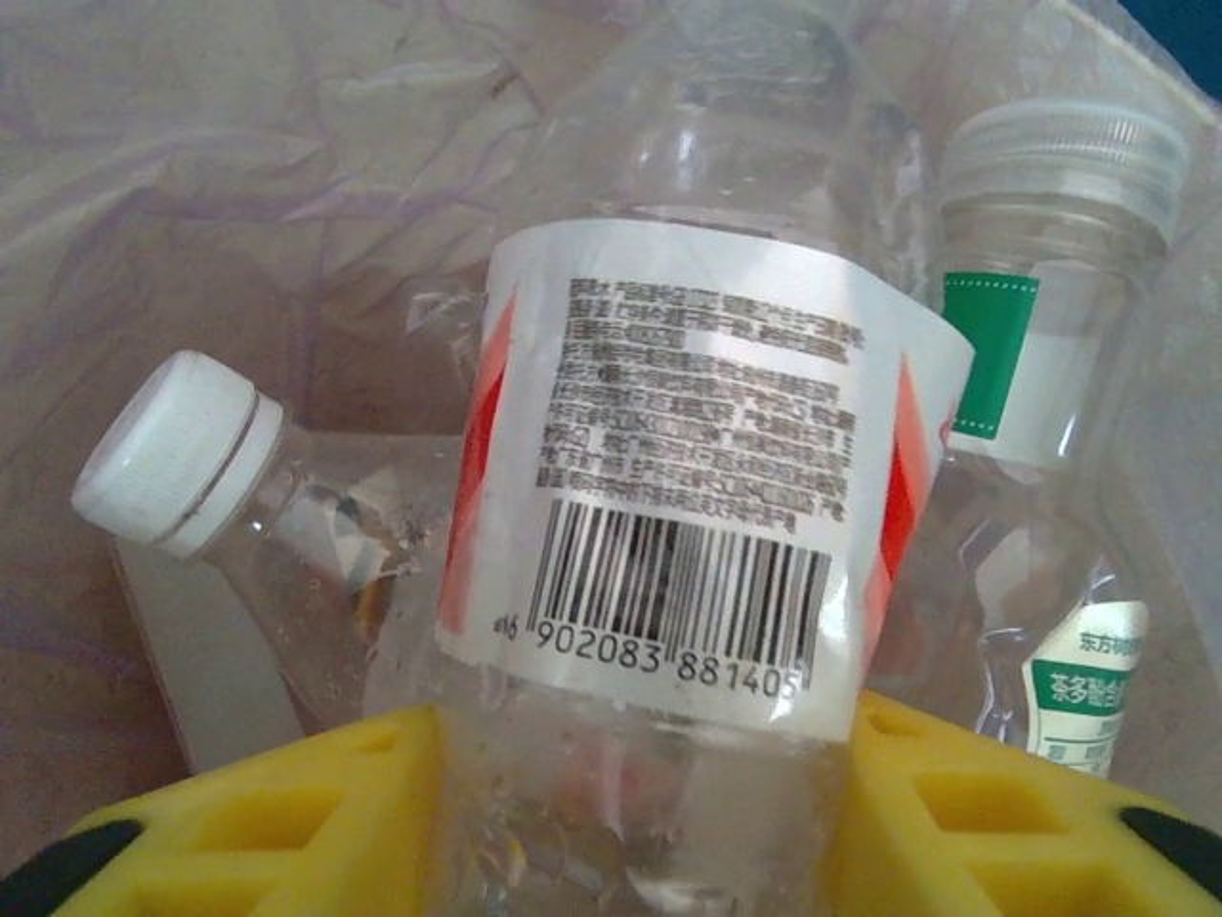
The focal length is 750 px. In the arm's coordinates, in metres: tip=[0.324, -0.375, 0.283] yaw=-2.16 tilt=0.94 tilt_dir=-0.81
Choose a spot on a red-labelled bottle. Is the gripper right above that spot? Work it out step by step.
Red-labelled bottle: at (688, 478)
Spot straight below the gripper: (624, 737)
Gap right in the picture: about -0.004 m
Gap up in the picture: about 0.017 m
Picture right, in the arm's axes = (cos(yaw), sin(yaw)) = (cos(-2.16), sin(-2.16)) = (-0.556, -0.831)
Picture up, in the arm's axes = (-sin(yaw), cos(yaw)) = (0.831, -0.556)
Move = gap right * picture right + gap up * picture up = -0.004 * (-0.556, -0.831) + 0.017 * (0.831, -0.556) = (0.016, -0.006) m
New position = tip + move = (0.324, -0.375) + (0.016, -0.006) = (0.340, -0.381) m
Length of the move = sqrt(0.016^2 + (-0.006)^2) = 0.017 m
Lined up (within 0.02 m)? 0.017 < 0.02, so yes
